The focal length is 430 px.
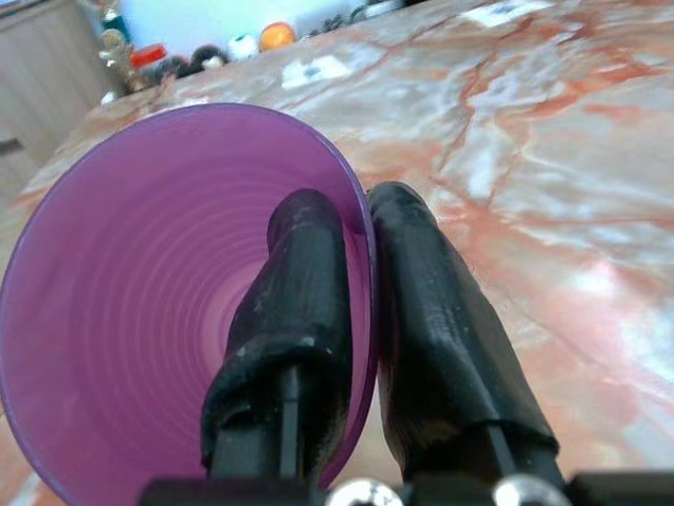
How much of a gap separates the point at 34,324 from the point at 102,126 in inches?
28.25

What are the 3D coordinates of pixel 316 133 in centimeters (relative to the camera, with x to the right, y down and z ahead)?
(-0.4, -2.6, 9.2)

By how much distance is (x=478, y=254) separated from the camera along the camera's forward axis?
0.855ft

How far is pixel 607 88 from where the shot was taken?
37.0 cm

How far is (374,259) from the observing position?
0.075 metres

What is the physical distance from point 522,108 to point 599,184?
13.2 centimetres

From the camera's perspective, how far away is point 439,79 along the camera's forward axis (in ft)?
1.572

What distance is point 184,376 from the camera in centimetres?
13.4

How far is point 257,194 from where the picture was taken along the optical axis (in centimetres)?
12.7

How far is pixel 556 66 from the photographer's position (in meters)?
0.430

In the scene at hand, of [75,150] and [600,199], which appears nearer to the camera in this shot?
[600,199]

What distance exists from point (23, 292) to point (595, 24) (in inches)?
23.45

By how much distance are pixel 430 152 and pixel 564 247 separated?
0.152m

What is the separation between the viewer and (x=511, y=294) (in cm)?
23.2

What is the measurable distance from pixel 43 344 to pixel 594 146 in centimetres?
34.7

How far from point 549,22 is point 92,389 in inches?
24.42

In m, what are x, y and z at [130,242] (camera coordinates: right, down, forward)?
(-0.060, -0.003, 0.125)

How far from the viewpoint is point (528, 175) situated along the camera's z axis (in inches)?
12.08

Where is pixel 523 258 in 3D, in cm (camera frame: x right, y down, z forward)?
(10.8, 0.3, 24.9)

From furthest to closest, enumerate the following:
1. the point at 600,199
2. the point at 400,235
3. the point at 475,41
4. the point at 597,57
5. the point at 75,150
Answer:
the point at 75,150 → the point at 475,41 → the point at 597,57 → the point at 600,199 → the point at 400,235

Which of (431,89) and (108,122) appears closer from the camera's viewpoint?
(431,89)

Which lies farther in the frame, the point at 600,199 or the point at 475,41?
the point at 475,41

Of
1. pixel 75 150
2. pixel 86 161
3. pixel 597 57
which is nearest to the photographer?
pixel 86 161
